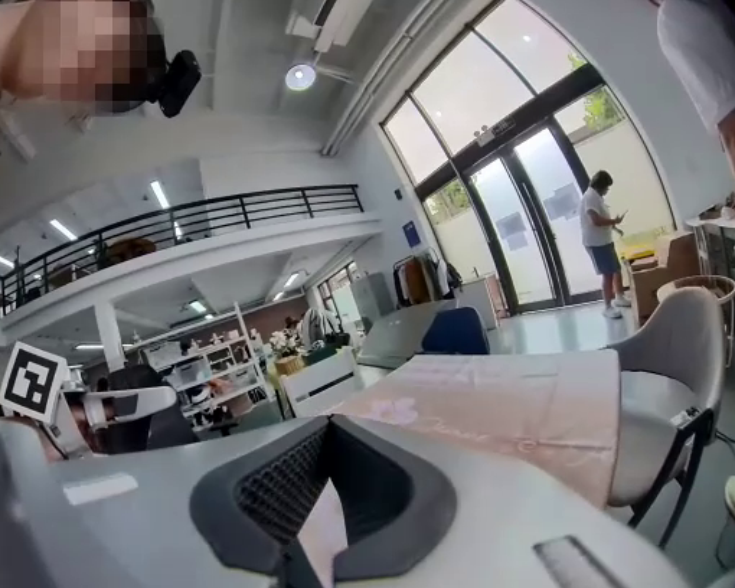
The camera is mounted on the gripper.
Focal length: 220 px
What's the camera depth reading for the clothed table at pixel (522, 408)? -> 0.37 metres
Pixel (384, 366) closer than 4 metres to the lens? Yes or no? -> Yes
Pixel (221, 244) or pixel (376, 342): which one is farther away from the camera? -> Pixel (376, 342)
So how far away from us is pixel (418, 175) in this picture? -> 4.05 metres
Between pixel (528, 242) and the clothed table at pixel (522, 408), how far is it? -> 3.44 metres
What's the z-distance of pixel (528, 242) from the camera? -> 2.93 metres
